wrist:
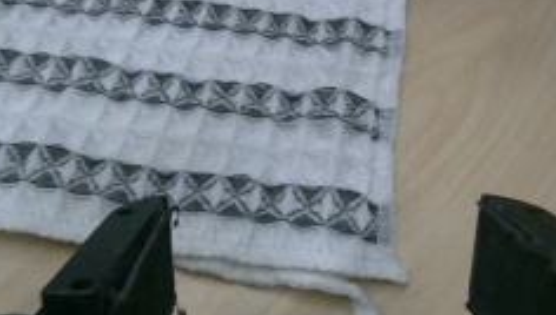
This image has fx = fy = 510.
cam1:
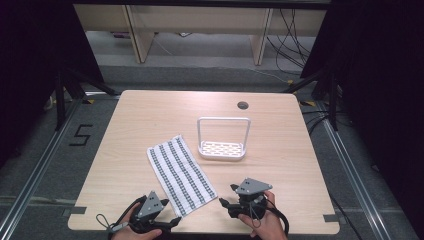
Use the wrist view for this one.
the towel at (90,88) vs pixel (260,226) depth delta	23 millimeters
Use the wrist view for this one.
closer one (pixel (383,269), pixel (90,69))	pixel (383,269)
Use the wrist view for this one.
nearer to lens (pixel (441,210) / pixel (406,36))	pixel (441,210)
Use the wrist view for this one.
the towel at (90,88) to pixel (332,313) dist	97 millimeters
